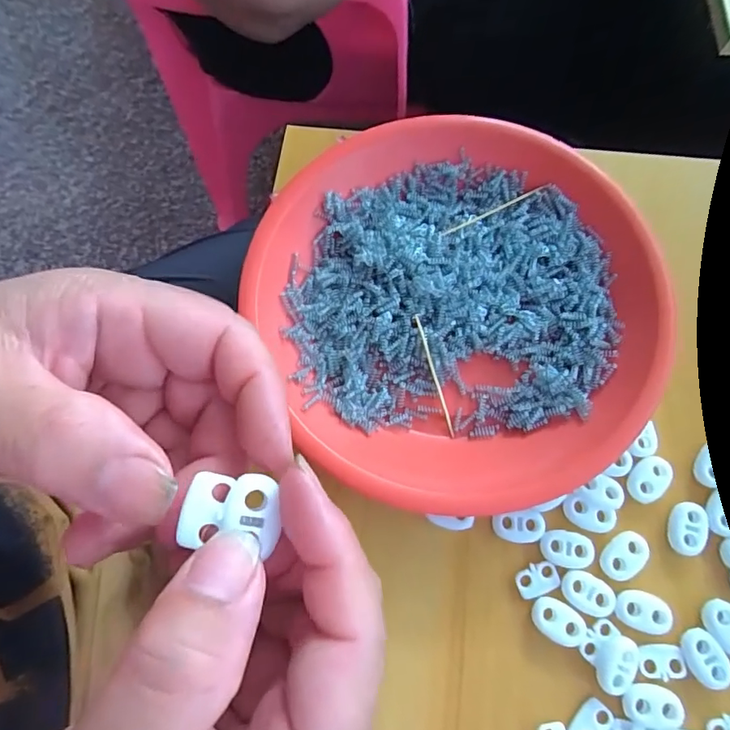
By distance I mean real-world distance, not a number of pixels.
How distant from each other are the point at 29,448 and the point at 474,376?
0.184 m

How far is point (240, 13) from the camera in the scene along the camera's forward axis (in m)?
0.363

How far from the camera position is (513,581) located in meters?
0.219

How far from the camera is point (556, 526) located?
0.731ft

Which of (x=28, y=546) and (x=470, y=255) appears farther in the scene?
(x=470, y=255)

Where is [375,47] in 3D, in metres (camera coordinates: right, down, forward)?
(0.010, -0.302, 0.477)

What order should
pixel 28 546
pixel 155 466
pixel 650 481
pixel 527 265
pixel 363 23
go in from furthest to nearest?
pixel 363 23 > pixel 527 265 > pixel 650 481 > pixel 28 546 > pixel 155 466

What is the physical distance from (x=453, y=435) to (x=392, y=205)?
12.3cm

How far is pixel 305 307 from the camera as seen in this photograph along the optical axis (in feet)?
0.808

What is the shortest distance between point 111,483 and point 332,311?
0.151 metres

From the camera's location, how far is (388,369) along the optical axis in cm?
24.5

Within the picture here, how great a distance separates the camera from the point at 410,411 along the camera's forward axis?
241 millimetres

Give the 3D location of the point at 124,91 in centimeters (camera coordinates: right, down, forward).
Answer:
(-47.6, -54.2, 99.4)

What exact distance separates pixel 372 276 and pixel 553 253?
0.299 ft

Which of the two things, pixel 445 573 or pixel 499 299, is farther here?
pixel 499 299

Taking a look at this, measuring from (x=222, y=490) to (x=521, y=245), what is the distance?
0.637 feet

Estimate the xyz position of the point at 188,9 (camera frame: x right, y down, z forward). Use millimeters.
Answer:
(-145, -293, 414)

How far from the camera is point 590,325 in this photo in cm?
23.9

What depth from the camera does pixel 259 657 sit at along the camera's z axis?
138 millimetres

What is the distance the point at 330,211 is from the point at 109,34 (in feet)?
3.673

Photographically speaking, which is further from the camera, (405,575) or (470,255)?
(470,255)

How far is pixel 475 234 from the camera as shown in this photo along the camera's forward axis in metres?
0.256

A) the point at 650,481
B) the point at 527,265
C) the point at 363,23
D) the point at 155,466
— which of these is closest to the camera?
the point at 155,466
